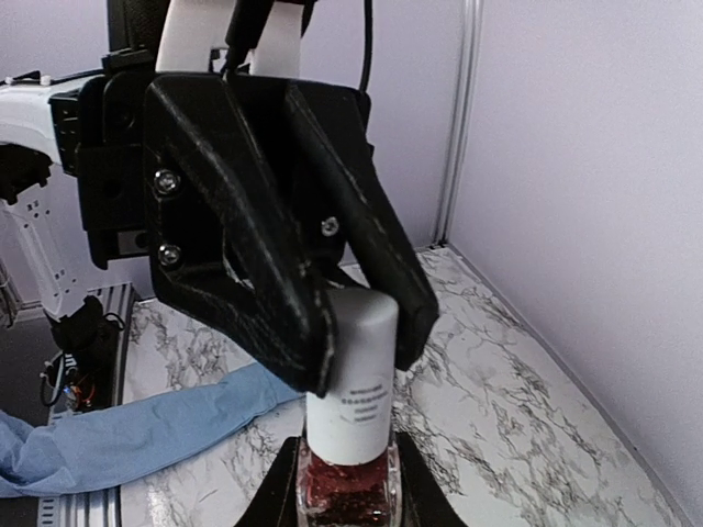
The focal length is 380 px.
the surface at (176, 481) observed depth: 0.396 meters
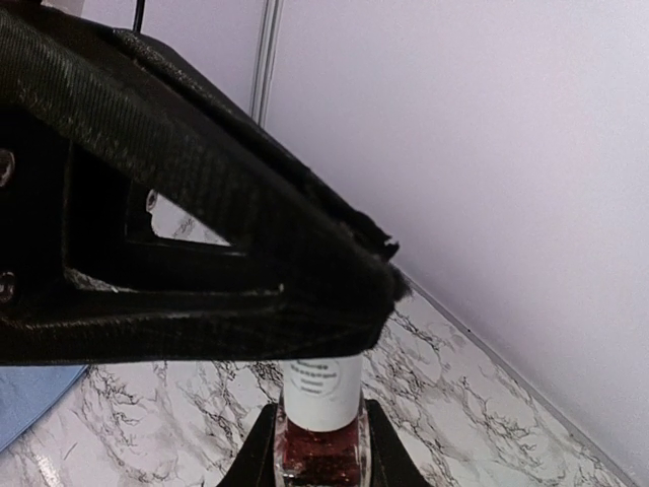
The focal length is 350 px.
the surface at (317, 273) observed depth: 0.048 meters
